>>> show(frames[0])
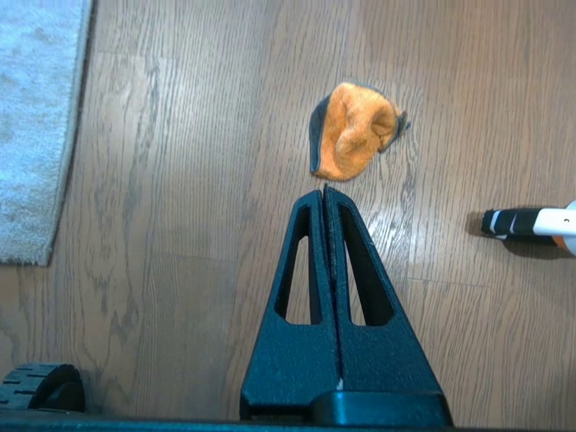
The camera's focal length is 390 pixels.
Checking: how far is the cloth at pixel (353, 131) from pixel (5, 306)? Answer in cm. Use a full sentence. The distance separating the cloth at pixel (353, 131) and pixel (5, 306) is roughly 57.7 cm.
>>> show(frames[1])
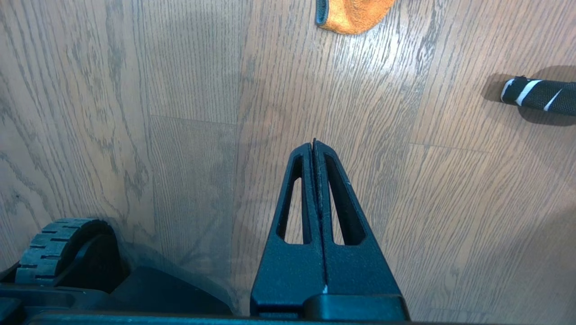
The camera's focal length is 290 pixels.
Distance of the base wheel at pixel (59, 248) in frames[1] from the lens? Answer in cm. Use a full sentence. The distance from the camera to the base wheel at pixel (59, 248) in frames[1] is 38.4 cm.
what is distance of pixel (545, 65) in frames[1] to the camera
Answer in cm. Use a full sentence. Along the camera's viewing axis, pixel (545, 65) in frames[1] is 39.0 cm out.
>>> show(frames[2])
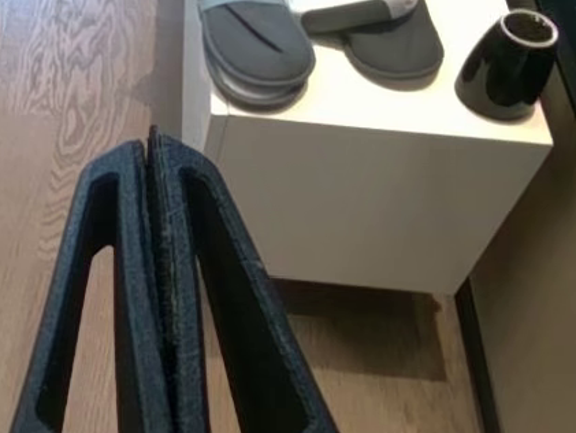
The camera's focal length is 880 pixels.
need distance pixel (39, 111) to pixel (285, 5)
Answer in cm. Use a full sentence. A string stretched from pixel (39, 111) to pixel (285, 5) would measure 59.5 cm.
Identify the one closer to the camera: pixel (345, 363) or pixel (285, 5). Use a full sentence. Comparing pixel (345, 363) with pixel (285, 5), the nearer to the camera is pixel (285, 5).
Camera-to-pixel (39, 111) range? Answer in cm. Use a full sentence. The camera is separated from pixel (39, 111) by 148.7 cm.
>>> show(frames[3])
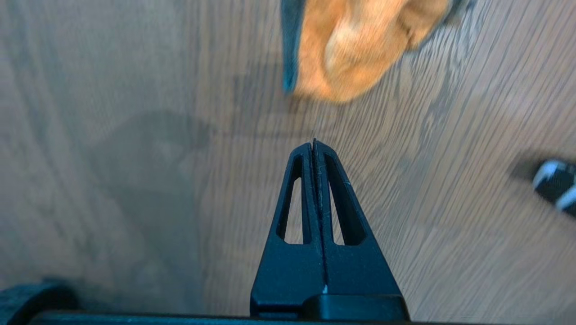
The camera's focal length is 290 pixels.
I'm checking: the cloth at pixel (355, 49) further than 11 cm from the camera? yes
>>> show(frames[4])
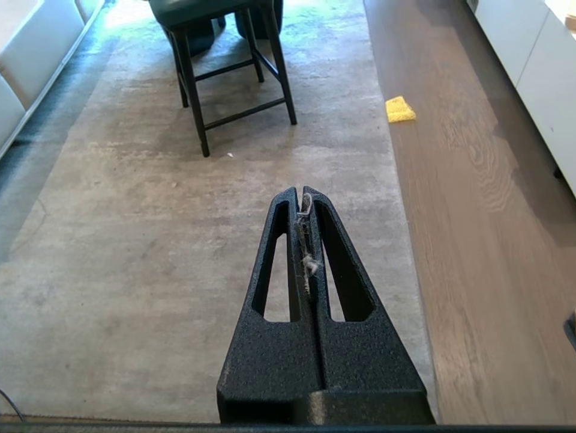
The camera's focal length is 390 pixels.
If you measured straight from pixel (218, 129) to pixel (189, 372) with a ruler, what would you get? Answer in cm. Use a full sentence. Pixel (218, 129) and pixel (189, 372) are 104.7 cm apart.
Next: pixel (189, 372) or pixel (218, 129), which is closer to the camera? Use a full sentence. Between pixel (218, 129) and pixel (189, 372), the nearer to the camera turns out to be pixel (189, 372).
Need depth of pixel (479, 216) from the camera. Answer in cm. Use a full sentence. Pixel (479, 216) is at a depth of 132.7 cm.
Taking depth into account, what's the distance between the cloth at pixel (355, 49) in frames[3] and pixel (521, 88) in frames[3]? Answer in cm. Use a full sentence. From the cloth at pixel (355, 49) in frames[3] to pixel (521, 88) in frames[3] it is 18.6 cm.
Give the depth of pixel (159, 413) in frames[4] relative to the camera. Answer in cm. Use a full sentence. Measured from the camera, pixel (159, 413) in frames[4] is 101.8 cm away.
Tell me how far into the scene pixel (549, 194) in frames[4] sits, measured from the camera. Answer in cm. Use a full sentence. Pixel (549, 194) in frames[4] sits 136.5 cm from the camera.
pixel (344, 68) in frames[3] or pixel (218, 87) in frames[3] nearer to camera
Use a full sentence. Of pixel (344, 68) in frames[3] and pixel (218, 87) in frames[3], the camera is closer to pixel (344, 68) in frames[3].
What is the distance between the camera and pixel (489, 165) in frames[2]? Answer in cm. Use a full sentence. Along the camera's viewing axis, pixel (489, 165) in frames[2] is 111.5 cm out.
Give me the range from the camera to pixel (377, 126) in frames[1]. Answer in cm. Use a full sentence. The estimated depth of pixel (377, 126) in frames[1] from the camera is 42.1 cm.
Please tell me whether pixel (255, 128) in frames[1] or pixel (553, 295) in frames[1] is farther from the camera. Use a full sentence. Of pixel (255, 128) in frames[1] and pixel (553, 295) in frames[1], the one farther from the camera is pixel (553, 295) in frames[1].
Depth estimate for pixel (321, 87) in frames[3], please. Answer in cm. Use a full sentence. From where the picture was taken, pixel (321, 87) in frames[3] is about 25.9 cm away.
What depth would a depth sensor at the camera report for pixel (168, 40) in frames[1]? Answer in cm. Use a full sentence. Pixel (168, 40) in frames[1] sits 38.2 cm from the camera.
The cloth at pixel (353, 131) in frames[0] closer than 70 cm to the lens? yes
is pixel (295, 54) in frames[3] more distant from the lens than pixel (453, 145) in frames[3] no
